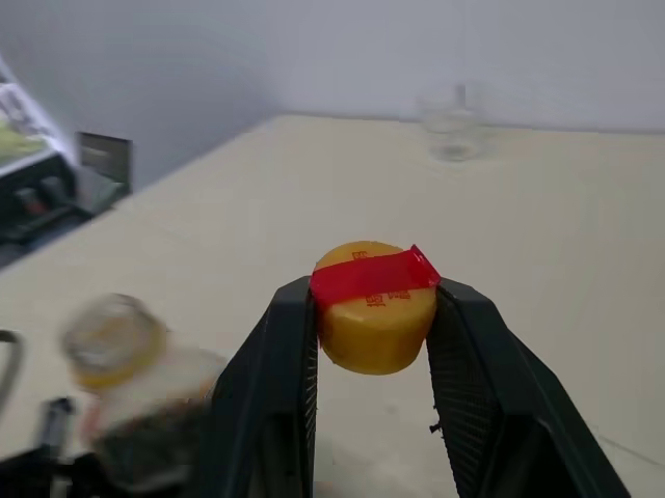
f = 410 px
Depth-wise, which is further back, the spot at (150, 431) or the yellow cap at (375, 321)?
The spot at (150, 431).
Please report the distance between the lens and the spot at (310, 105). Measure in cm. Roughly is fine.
80 cm.
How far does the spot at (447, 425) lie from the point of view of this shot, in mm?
79 mm.
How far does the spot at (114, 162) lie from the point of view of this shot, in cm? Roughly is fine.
88 cm.
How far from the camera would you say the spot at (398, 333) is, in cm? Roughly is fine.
8 cm.
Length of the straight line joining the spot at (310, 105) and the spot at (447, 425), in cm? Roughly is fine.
78 cm.
